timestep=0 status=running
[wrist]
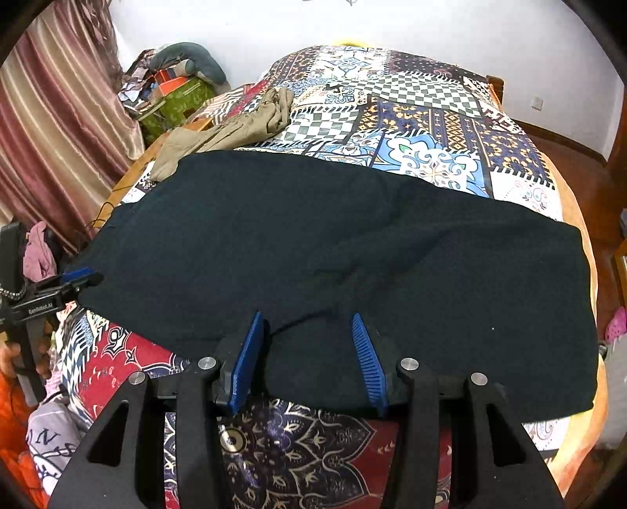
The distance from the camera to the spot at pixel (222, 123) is forty-four centimetres.
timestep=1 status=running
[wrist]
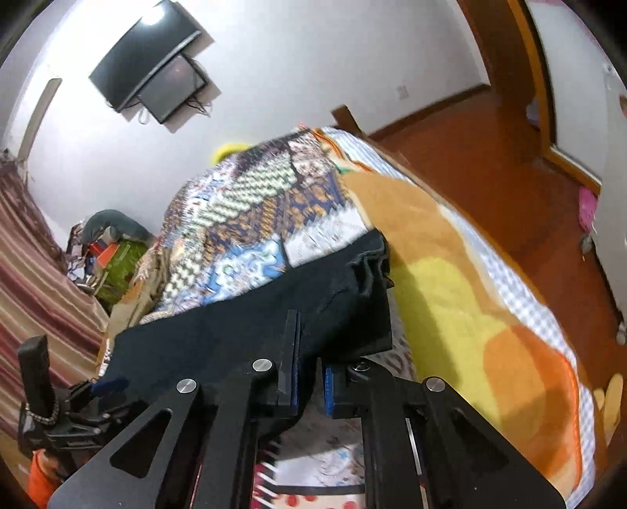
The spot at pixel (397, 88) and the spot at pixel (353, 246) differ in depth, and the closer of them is the spot at pixel (353, 246).
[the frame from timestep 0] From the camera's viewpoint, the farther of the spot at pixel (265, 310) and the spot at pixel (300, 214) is the spot at pixel (300, 214).
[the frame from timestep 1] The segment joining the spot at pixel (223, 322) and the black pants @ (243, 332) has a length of four centimetres.
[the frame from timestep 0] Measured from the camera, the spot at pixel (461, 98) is twenty-nine centimetres away.
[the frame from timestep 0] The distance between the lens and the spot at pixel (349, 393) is nine centimetres.
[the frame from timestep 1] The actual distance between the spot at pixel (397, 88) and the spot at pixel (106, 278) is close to two hundred forty-seven centimetres.
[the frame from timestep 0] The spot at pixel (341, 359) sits ten centimetres from the camera.
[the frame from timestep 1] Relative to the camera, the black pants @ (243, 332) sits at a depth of twenty-one centimetres.
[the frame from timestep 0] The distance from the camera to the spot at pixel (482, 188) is nineteen centimetres.
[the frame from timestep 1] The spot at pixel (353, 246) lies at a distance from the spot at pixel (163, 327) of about twenty-six centimetres.
